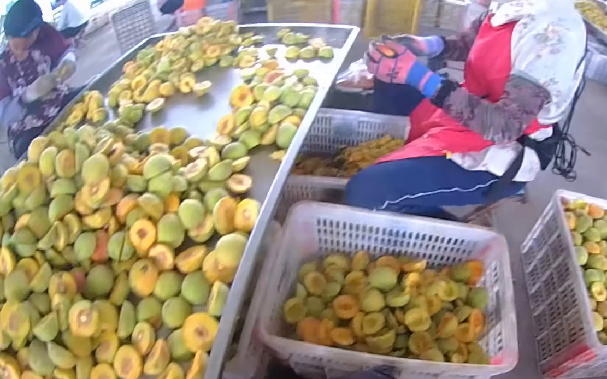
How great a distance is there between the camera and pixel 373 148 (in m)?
1.141

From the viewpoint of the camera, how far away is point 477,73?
0.695m

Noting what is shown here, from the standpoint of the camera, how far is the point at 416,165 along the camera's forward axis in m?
0.809

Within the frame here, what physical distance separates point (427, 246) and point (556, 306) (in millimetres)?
418

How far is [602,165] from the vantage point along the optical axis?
157.1 centimetres

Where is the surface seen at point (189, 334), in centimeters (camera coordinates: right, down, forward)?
(-18.5, 21.0, 46.5)

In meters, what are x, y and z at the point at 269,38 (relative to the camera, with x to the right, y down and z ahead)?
(-0.188, -0.695, 1.444)

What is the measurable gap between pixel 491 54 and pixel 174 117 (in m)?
0.925

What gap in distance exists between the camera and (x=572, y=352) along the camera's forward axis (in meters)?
0.556

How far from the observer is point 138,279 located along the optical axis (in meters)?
0.541

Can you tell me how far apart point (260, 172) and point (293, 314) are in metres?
0.333

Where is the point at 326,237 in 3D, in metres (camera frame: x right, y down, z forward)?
(0.062, 0.128, 0.892)

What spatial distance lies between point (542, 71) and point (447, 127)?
32.5cm

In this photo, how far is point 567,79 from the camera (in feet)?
1.629

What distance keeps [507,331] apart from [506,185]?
0.376 meters

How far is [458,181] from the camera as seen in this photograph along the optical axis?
2.467 feet

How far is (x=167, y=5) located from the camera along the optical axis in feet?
8.858
